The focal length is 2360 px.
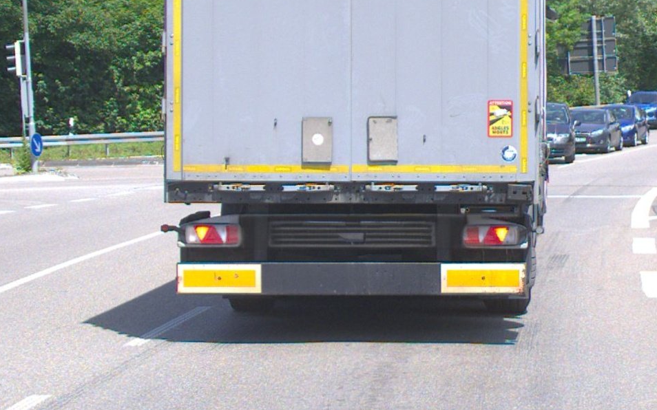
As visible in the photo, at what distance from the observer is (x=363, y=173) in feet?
51.6

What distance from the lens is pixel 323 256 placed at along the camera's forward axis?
16832mm

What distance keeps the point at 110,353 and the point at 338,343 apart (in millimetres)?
1621

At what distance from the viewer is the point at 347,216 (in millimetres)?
19251

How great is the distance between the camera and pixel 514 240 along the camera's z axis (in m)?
15.8

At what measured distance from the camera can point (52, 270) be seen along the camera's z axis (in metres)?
24.1

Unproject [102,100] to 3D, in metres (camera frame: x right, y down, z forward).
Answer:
(-7.60, -3.53, 79.75)

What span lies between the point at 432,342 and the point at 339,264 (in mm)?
913

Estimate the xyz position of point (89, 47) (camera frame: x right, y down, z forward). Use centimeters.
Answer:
(-801, -522, 7916)

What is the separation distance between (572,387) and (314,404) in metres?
1.69

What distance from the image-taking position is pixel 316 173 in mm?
15737

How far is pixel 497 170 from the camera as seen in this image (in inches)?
617

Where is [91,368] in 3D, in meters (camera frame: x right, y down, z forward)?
(-1.52, 1.04, 15.21)

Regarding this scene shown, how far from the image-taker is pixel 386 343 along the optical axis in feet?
53.9

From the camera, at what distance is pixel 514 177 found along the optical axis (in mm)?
15615
